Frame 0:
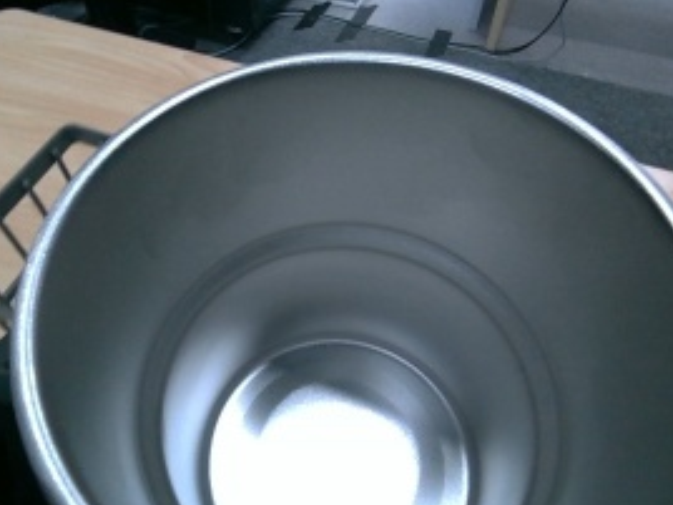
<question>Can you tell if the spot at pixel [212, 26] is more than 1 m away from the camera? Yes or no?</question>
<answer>Yes.</answer>
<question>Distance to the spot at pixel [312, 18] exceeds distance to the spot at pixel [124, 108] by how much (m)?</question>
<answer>1.25 m.</answer>
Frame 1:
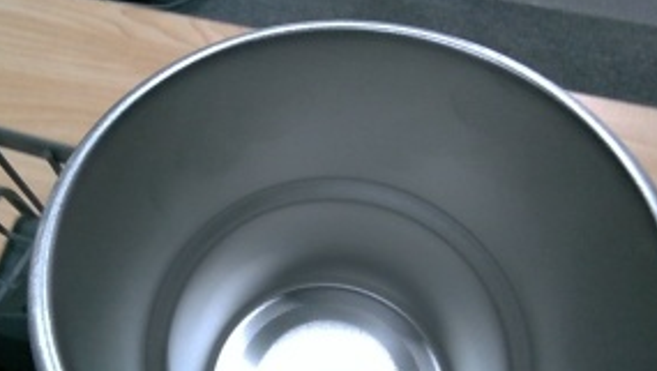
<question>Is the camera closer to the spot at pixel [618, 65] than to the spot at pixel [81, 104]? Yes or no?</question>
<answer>No.</answer>
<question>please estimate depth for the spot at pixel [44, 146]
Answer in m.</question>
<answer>0.16 m.</answer>
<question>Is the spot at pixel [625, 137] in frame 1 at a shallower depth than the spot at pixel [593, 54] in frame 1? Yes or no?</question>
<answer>Yes.</answer>
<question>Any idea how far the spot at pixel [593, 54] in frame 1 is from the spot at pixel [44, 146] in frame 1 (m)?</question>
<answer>1.45 m.</answer>
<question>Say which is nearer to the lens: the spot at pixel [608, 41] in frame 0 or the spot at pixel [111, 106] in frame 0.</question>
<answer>The spot at pixel [111, 106] in frame 0.</answer>
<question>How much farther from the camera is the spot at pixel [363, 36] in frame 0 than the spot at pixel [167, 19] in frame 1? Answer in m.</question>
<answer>1.24 m.</answer>
